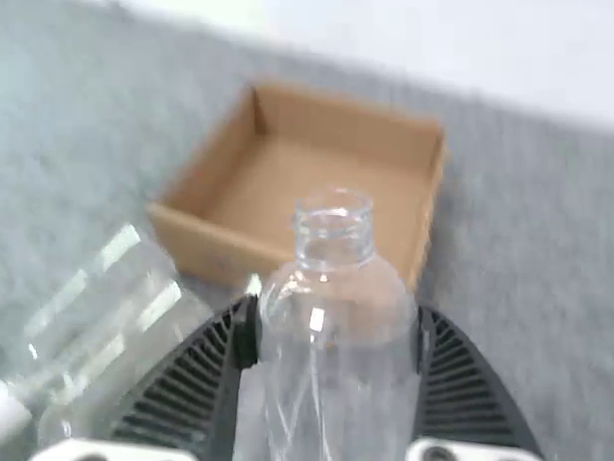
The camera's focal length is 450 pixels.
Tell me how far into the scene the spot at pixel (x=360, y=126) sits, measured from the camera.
34.3 cm.

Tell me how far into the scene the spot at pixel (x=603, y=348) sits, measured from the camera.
27.0 cm.

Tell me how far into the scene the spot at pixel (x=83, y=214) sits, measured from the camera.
33.0 cm.

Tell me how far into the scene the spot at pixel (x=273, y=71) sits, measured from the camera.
45.4 cm.

